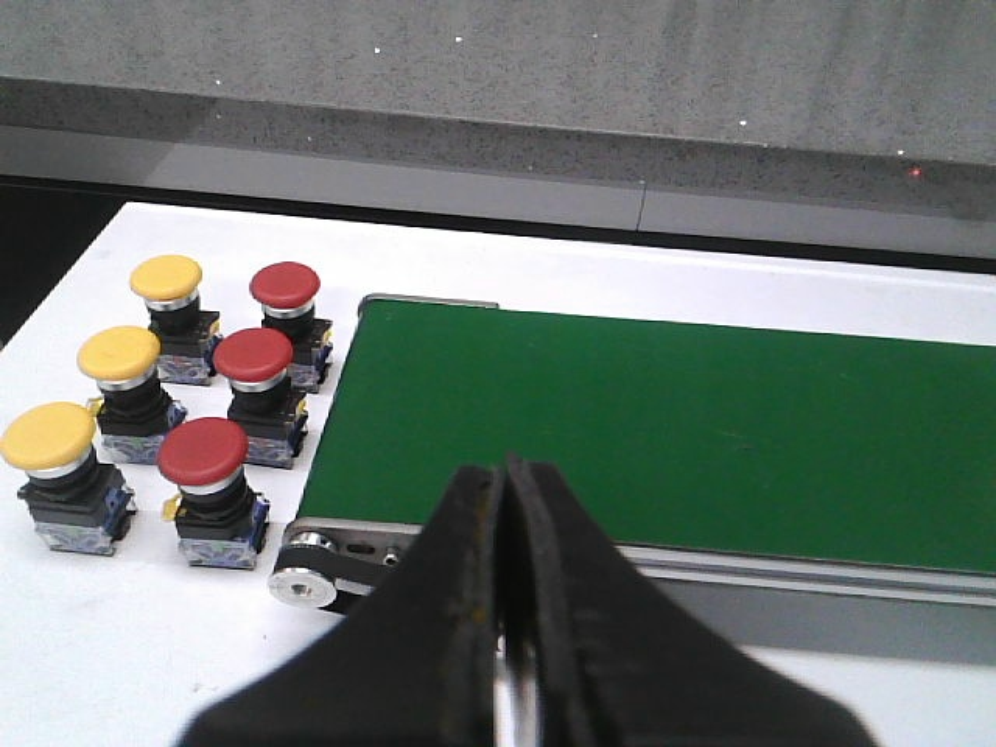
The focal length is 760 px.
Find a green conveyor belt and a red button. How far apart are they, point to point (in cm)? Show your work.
Green conveyor belt: pixel (732, 439), depth ≈ 36.6 cm
Red button: pixel (203, 450), depth ≈ 34.0 cm
Gap across the image ≈ 24.3 cm
Depth gap = 36.6 - 34.0 = 2.6 cm
Straight-line distance = sqrt(gap across the image^2 + depth gap^2) = sqrt(24.3^2 + 2.6^2) = 24.4 cm
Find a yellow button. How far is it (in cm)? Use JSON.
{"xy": [50, 436], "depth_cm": 34.0}
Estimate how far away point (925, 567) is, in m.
0.32
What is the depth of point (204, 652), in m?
0.35
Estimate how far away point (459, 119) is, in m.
0.55
